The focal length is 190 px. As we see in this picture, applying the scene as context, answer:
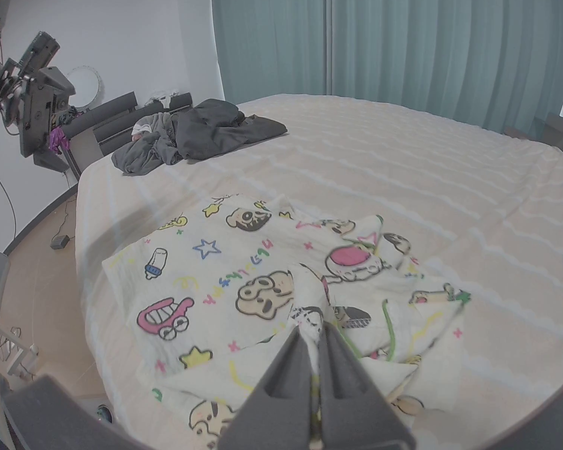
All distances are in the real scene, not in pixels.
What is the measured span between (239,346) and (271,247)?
0.084m

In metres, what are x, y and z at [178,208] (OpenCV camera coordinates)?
(-0.171, -0.026, 0.305)

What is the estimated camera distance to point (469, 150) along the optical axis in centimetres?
38.7

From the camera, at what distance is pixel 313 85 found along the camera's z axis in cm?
148.7

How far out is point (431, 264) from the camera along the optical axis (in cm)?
16.5

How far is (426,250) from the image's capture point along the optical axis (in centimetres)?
18.1

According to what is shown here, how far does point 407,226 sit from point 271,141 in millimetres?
409

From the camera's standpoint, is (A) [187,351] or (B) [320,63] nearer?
(A) [187,351]

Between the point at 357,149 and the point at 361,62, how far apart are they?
133.9cm

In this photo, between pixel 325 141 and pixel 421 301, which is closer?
pixel 421 301

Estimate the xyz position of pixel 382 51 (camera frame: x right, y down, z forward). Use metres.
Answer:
(0.669, -1.243, 0.953)

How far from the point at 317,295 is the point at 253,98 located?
249.5cm

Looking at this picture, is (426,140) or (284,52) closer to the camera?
(426,140)

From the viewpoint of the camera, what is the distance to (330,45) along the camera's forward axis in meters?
1.158

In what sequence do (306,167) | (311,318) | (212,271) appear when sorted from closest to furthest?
1. (311,318)
2. (212,271)
3. (306,167)

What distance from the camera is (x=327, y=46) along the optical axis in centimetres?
117.8

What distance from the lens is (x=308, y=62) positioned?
4.527ft

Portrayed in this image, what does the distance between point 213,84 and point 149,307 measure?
284.0cm

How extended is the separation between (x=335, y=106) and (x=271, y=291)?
97.9cm

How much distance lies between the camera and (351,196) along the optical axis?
0.273 m

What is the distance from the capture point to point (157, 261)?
7.16 inches

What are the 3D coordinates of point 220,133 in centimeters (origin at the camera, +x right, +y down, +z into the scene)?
(-16.8, -24.3, 48.9)

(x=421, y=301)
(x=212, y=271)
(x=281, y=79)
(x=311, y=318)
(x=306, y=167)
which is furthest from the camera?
(x=281, y=79)
